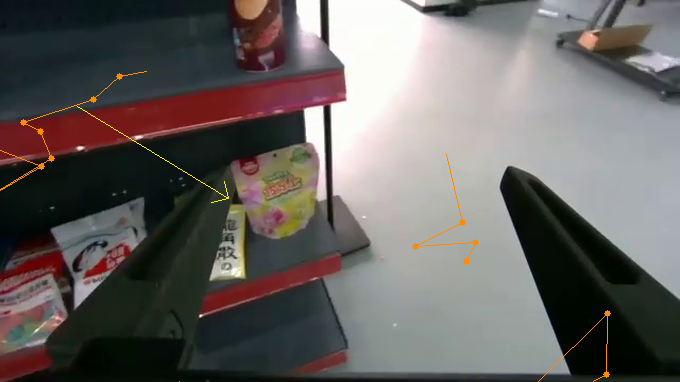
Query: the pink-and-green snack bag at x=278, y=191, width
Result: 15.6 centimeters
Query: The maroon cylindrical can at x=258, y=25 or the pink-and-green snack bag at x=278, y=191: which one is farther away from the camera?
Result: The pink-and-green snack bag
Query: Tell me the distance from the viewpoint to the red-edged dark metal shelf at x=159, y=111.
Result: 39.6 centimeters
